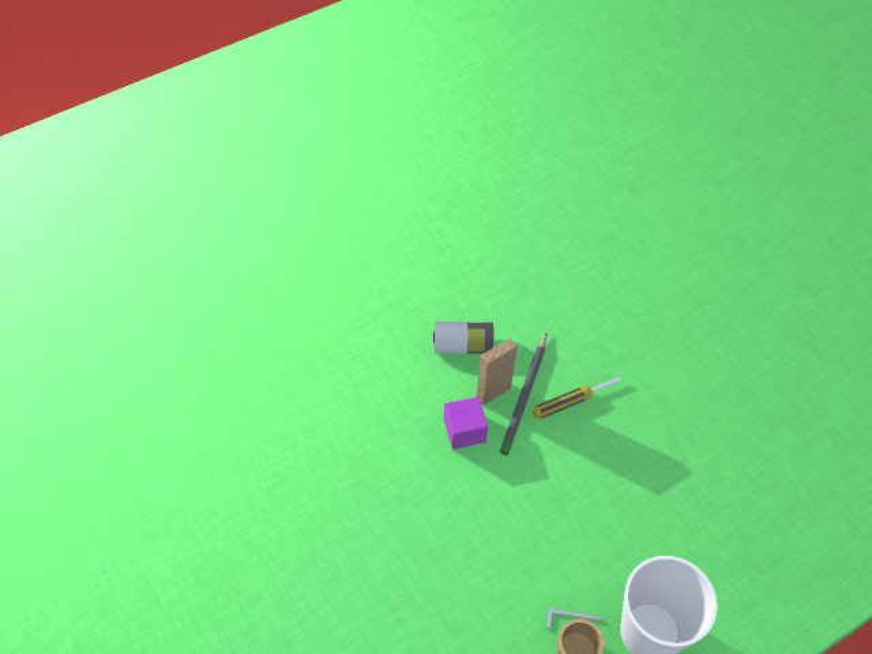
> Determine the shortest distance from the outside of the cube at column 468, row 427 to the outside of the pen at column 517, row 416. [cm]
1.6
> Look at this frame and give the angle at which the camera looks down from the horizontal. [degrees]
58
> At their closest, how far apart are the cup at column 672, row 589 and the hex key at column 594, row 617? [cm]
1.8
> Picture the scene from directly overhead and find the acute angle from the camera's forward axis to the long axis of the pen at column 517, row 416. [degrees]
18
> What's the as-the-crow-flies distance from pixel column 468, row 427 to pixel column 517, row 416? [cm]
6.2
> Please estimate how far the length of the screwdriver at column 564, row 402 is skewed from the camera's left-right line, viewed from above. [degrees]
25
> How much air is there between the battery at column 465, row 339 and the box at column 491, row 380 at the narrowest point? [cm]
2.8
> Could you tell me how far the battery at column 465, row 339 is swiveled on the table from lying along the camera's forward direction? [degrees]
89
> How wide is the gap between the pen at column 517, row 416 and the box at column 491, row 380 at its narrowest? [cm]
1.1
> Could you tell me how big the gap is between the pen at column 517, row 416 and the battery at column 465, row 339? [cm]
4.1
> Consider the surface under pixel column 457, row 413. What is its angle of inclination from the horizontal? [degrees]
1
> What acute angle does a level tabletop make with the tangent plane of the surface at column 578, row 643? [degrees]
0
